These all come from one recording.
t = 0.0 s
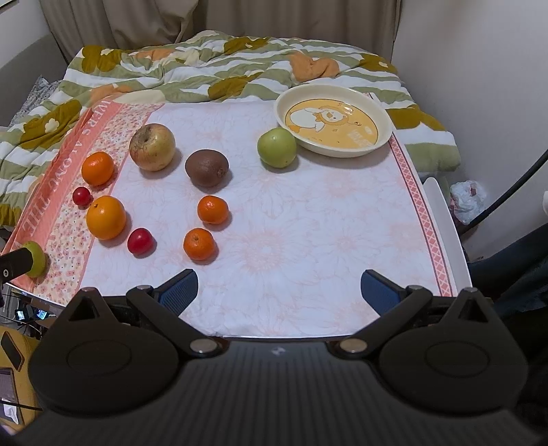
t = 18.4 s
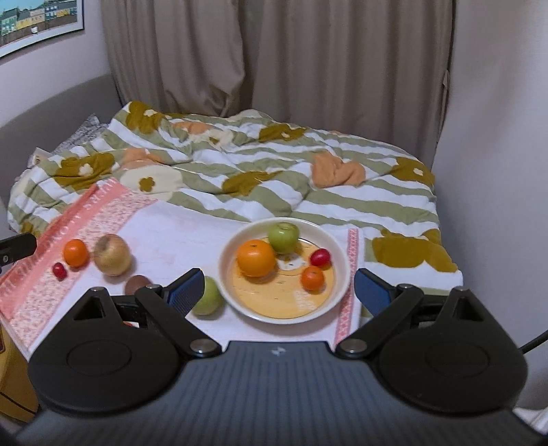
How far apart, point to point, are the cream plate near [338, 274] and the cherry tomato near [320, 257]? 0.039 m
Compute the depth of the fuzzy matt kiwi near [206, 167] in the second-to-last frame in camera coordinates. 0.318 m
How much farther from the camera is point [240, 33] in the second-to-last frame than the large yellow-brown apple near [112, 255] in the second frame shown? 0.914 m
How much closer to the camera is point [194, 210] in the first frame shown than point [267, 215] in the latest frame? 0.432 m
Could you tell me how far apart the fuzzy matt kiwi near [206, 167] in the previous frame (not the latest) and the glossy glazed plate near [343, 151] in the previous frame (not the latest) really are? 0.185 m
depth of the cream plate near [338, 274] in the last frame 0.377 m
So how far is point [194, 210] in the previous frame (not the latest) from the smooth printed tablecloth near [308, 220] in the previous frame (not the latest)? 0.148 m
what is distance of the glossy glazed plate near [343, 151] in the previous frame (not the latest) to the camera 0.341 m
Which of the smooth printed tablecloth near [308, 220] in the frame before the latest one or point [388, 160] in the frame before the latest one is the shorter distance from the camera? the smooth printed tablecloth near [308, 220] in the frame before the latest one
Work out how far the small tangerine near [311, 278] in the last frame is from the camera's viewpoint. 0.356 m
